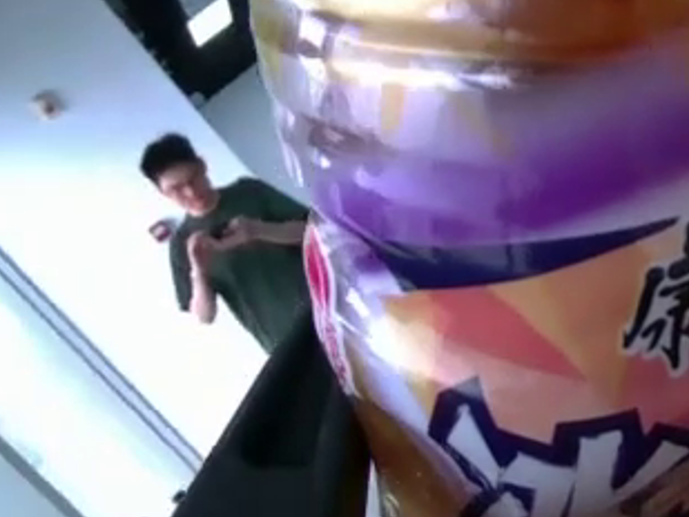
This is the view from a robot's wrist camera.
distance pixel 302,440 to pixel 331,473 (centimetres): 0.8
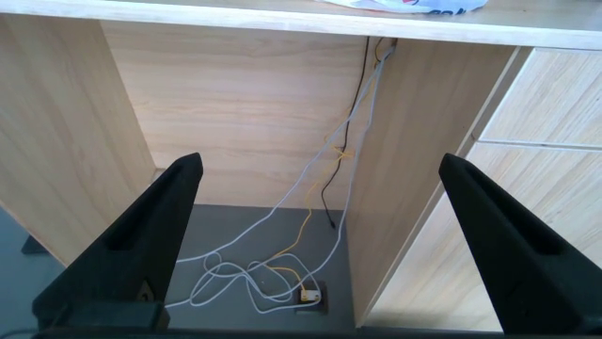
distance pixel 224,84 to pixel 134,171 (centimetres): 41.4
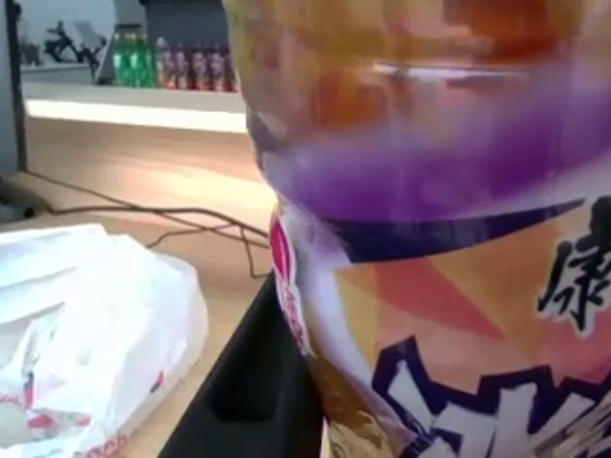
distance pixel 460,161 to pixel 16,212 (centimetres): 99.6
